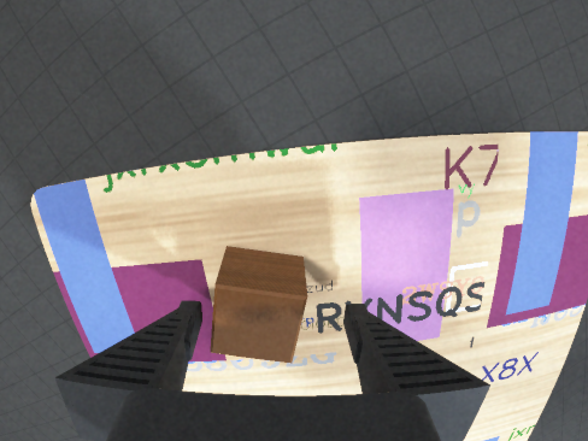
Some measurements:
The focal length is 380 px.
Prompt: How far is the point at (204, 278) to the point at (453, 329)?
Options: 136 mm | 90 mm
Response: 136 mm

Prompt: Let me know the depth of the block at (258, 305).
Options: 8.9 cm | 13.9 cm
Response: 13.9 cm

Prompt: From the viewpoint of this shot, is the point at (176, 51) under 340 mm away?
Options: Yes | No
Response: Yes

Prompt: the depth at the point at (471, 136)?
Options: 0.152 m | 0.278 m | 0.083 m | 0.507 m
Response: 0.152 m

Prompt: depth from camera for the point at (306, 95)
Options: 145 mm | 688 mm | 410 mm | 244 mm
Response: 145 mm

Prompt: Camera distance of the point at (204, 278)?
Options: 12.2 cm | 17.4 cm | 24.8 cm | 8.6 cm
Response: 17.4 cm

